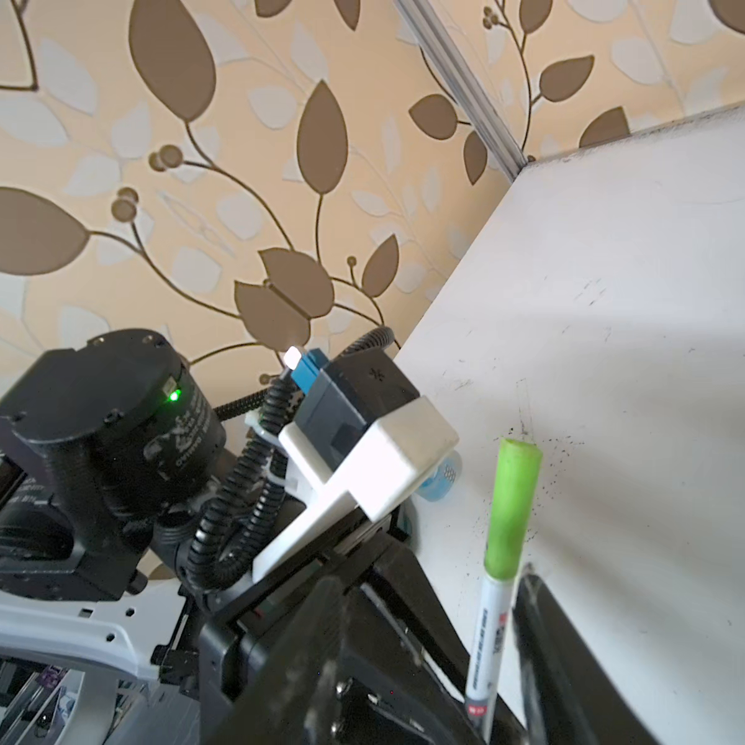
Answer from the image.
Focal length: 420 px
[request] Gripper needs to go left or right to reach the green cap @ 519,459?
[reply] right
[request] Given the gripper's current pointing direction, how far ahead of the fingertips is the green cap @ 519,459? Report lengths in inches.
[reply] 1.2 in
